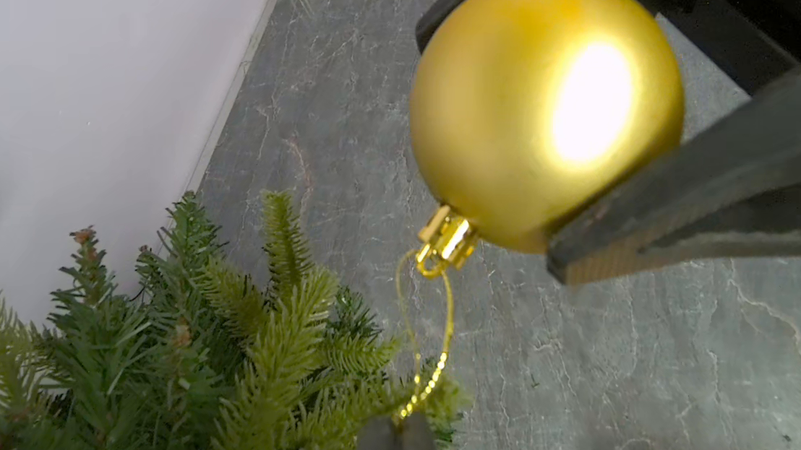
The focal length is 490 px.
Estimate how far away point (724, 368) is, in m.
0.374
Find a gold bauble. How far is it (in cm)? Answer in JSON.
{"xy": [546, 103], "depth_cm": 8.3}
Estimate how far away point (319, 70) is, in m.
0.630
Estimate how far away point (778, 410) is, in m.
0.355
